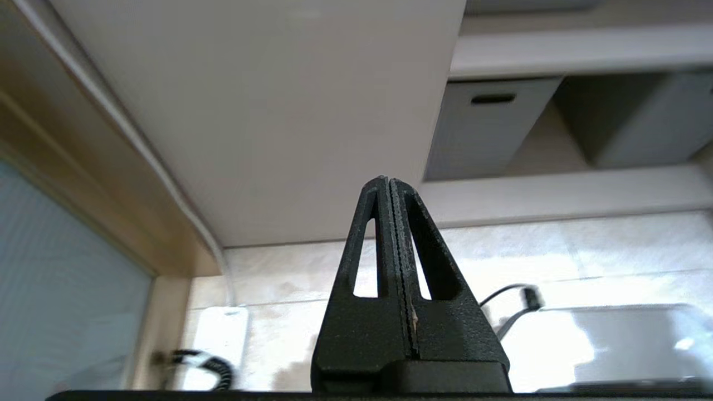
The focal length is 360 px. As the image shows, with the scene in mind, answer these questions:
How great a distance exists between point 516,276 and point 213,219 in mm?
621

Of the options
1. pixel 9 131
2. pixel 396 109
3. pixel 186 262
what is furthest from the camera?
pixel 186 262

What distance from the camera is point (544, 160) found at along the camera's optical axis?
2.894 ft

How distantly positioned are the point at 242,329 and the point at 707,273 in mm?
976

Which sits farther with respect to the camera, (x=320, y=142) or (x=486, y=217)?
(x=486, y=217)

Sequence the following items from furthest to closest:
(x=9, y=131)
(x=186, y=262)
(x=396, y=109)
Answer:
1. (x=186, y=262)
2. (x=396, y=109)
3. (x=9, y=131)

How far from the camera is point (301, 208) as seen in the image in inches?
25.73

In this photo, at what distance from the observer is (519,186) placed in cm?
84.3

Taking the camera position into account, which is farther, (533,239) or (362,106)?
(533,239)

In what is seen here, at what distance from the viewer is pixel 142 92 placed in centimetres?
40.5

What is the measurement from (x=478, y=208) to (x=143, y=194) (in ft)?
2.15

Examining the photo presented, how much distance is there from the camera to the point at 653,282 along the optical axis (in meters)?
0.75

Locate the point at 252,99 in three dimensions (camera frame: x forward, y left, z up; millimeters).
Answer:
(435, 127, 127)

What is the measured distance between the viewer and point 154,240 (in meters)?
0.59

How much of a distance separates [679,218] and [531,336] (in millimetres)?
642

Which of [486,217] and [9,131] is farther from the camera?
[486,217]

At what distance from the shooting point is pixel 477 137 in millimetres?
708

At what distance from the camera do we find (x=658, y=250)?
79.2cm

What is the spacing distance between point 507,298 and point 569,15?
1.690 ft

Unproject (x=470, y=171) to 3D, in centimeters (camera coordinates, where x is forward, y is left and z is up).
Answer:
(81.6, -25.8, 7.3)

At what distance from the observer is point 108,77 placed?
0.38m

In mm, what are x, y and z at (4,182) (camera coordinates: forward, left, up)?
(358, 356, 21)

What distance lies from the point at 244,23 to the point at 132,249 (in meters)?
0.39
